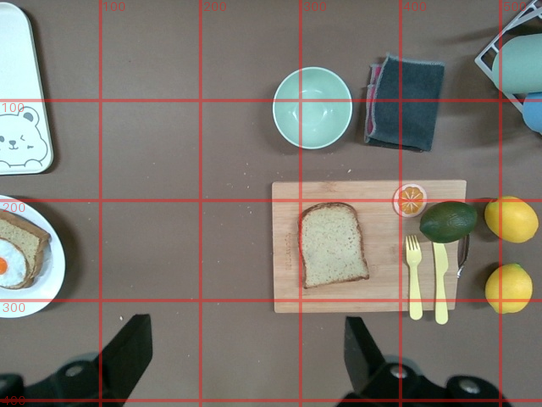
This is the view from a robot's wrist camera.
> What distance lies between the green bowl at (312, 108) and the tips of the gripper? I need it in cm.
43.3
